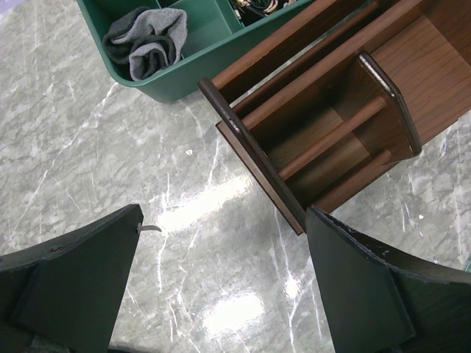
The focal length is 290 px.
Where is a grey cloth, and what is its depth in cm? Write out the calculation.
Pixel: (152, 42)
Opposite edges: (111, 58), (186, 20)
Size in the image = sqrt((186 - 111)^2 + (58 - 20)^2) = 84 px
Actual size ≈ 7.5 cm
Depth = focal length * actual size / size in the image = 290 * 7.5 / 84 = 25.9 cm
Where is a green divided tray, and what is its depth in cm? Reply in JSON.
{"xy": [221, 48], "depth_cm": 24.9}
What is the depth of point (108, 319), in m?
0.112
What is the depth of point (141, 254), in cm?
32.6
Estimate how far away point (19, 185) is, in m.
0.346
